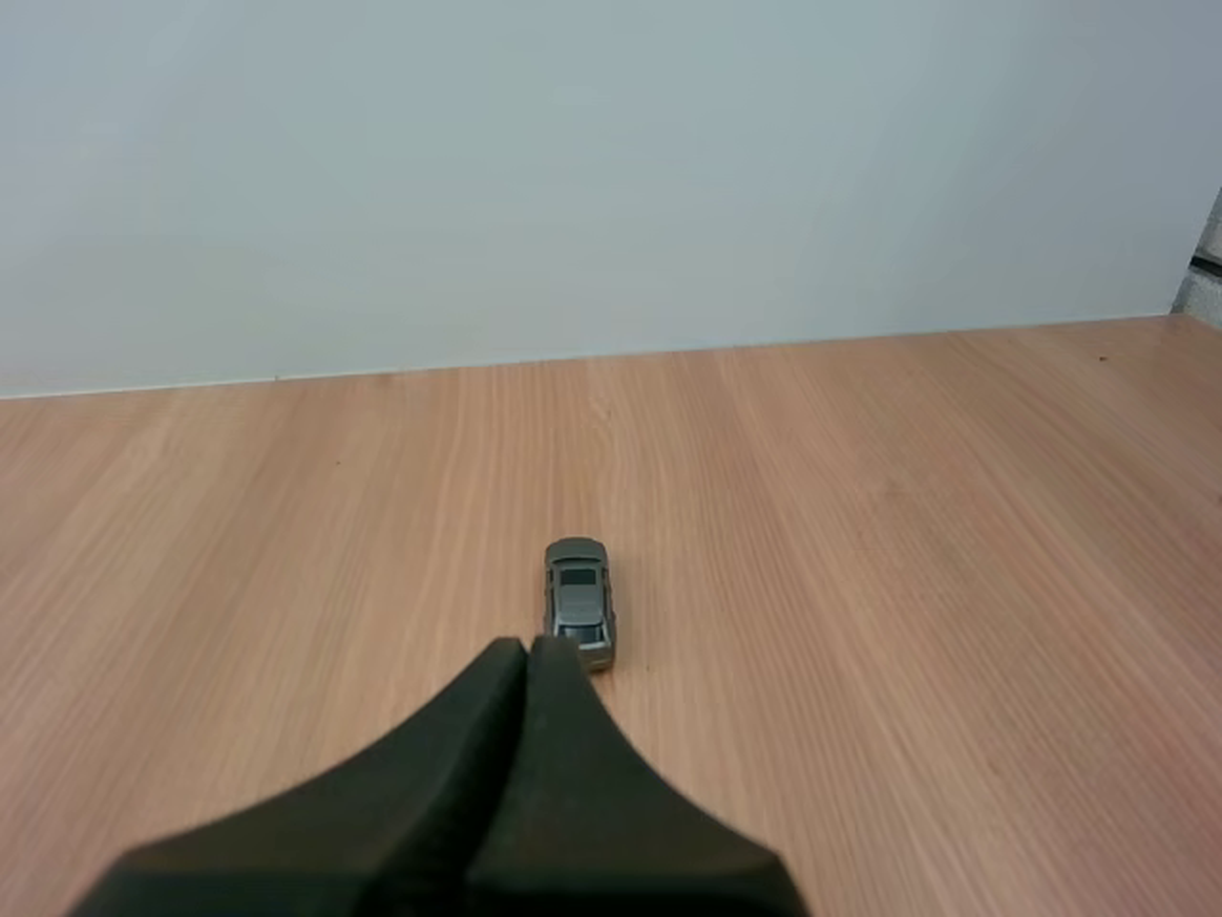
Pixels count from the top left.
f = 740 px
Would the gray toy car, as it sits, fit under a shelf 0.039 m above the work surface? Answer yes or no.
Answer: Yes
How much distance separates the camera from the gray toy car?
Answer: 0.277 m
